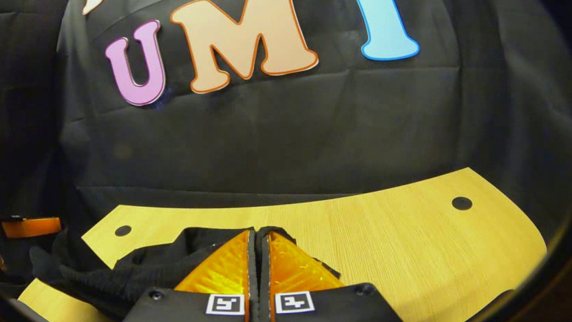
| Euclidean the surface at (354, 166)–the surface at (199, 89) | 0.511 m |
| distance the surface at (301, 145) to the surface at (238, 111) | 0.206 m |
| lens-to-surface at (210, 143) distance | 0.659 m |
